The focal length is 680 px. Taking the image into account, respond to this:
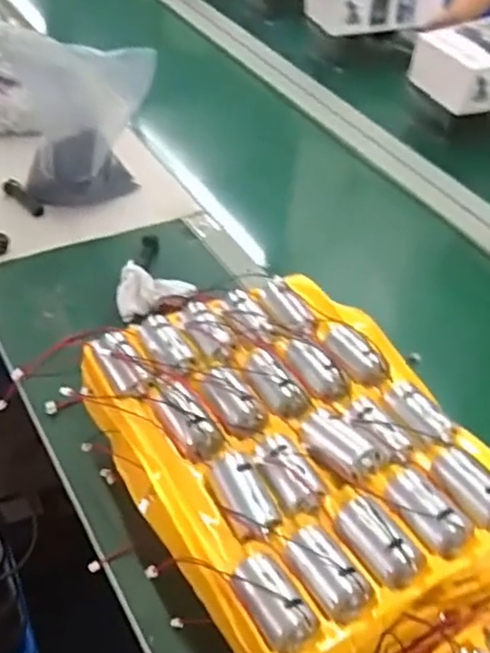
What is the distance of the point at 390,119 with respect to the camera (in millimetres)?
1516

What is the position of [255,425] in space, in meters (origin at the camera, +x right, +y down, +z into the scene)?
(0.007, 0.081, 0.533)

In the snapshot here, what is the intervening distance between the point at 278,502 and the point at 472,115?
0.88 meters

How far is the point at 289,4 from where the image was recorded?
5.168 ft

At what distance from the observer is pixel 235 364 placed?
1.924 ft

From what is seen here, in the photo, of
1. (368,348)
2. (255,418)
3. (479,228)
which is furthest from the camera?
(479,228)

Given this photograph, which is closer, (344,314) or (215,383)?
(215,383)

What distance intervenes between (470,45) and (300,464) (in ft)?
2.99

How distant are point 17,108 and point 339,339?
2.381 ft

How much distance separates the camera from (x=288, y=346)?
1.990 ft

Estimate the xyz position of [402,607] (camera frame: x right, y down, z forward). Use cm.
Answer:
(10.4, 18.6, 42.7)

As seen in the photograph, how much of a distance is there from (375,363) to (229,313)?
14.1 cm

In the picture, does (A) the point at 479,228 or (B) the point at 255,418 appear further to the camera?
(A) the point at 479,228

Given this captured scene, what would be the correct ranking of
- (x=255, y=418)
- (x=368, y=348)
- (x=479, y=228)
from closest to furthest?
(x=255, y=418), (x=368, y=348), (x=479, y=228)

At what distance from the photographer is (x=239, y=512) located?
1.536 ft

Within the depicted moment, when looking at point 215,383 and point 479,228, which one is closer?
point 215,383

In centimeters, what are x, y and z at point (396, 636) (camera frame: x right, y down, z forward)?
(11.2, 22.8, 47.1)

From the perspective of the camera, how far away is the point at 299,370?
588 millimetres

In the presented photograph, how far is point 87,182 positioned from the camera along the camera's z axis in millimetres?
952

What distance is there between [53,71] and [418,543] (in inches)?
30.44

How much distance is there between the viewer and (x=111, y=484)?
615mm

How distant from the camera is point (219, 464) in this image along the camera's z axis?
48.6 centimetres

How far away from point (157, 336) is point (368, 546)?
0.841ft
